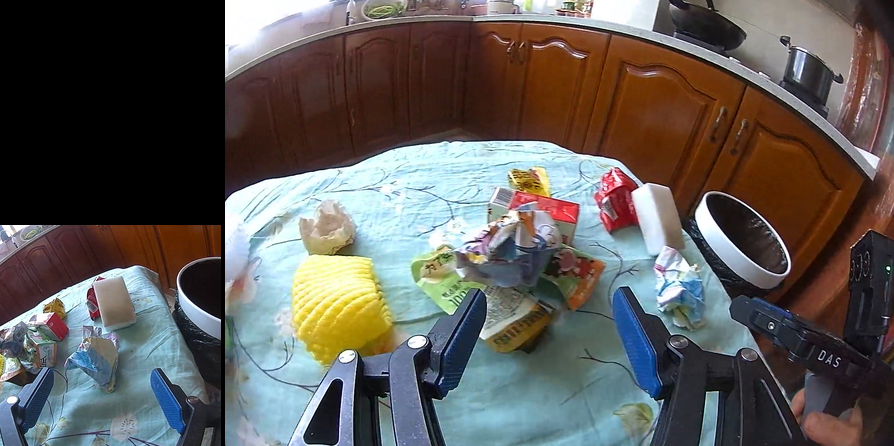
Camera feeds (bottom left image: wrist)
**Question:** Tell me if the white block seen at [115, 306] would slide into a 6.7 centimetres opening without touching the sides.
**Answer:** yes

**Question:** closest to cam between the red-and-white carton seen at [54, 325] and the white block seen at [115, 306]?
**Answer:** Closer: the white block

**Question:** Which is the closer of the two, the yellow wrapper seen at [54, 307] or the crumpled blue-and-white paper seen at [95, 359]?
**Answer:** the crumpled blue-and-white paper

